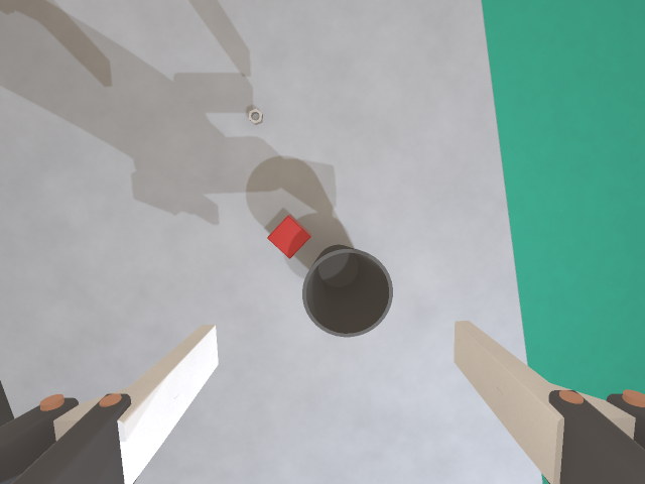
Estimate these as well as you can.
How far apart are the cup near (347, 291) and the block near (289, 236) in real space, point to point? 0.084 m
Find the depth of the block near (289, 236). 0.301 m
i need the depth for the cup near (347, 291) 0.320 m
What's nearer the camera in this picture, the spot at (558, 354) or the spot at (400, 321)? the spot at (400, 321)
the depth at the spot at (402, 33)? 0.309 m
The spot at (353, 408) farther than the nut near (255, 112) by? 0.049 m
